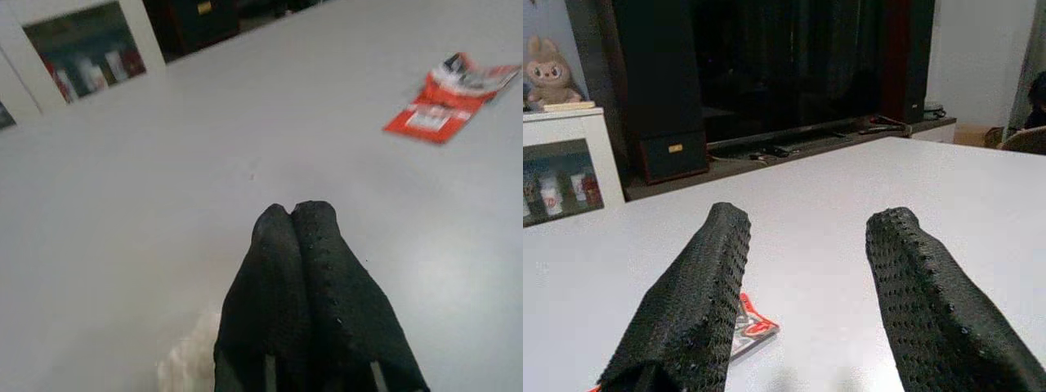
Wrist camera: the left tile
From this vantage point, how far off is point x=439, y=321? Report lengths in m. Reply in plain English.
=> The range from the camera to point x=439, y=321 is 0.153 m.
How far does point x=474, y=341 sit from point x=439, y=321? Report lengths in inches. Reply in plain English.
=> The estimated distance from point x=474, y=341 to point x=439, y=321 is 0.6 in.
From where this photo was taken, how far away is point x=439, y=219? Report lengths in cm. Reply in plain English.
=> Point x=439, y=219 is at a depth of 20.1 cm.
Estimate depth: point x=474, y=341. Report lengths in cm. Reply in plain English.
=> From the lens, point x=474, y=341 is about 14.3 cm away.
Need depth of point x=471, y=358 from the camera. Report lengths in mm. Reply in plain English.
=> In this image, the depth of point x=471, y=358 is roughly 138 mm.
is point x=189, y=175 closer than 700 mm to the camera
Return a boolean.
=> True
